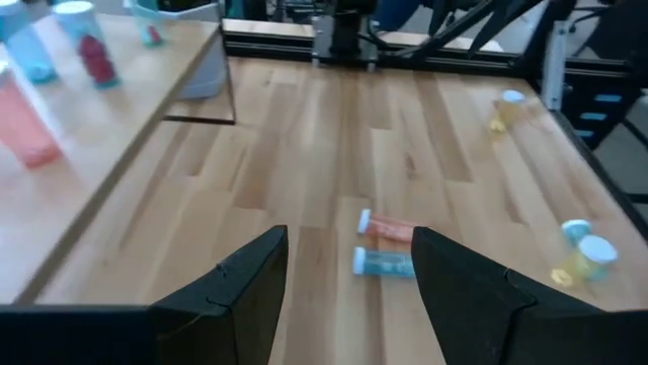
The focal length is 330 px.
1. A caption banner slides in from one edge of the photo. From which edge, bottom or top, must it come to cover the white cap at column 597, row 248 before the blue bottle at column 25, row 49? Answer in JSON.
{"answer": "bottom"}
2. If a spotlight sweeping sideways lit the pink bottle at column 25, row 136 first and then the white cap at column 597, row 248, which way was it moving, left or right? Answer in JSON.
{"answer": "right"}
3. If an editor dragged the two together until they overlapped, respecting occlusion by depth, which of the white cap at column 597, row 248 or the pink bottle at column 25, row 136 would get covered? Answer in JSON.
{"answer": "the white cap"}
4. A graduated filter darkens the photo progressively toward its bottom edge. Which of the pink bottle at column 25, row 136 or the blue bottle at column 25, row 49 gets darkened more? Answer in JSON.
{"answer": "the pink bottle"}
5. Suppose the image is mirrored so that its top and bottom trade places. Is the blue bottle at column 25, row 49 then on the left or right side? Answer in JSON.
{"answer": "left"}
6. Looking through the wrist camera, on which side of the gripper would you find the white cap at column 597, row 248: right or left? Answer in JSON.
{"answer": "right"}
